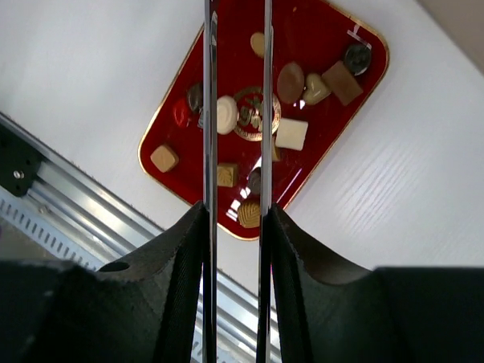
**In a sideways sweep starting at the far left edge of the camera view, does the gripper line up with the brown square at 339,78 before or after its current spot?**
after

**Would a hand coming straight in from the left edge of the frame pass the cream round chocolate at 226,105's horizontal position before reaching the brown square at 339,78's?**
yes

